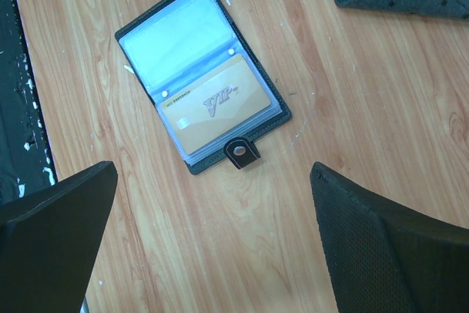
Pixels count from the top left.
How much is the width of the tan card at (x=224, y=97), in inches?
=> 2.1in
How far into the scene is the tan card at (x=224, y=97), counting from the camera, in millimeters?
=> 286mm
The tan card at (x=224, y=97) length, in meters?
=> 0.084m
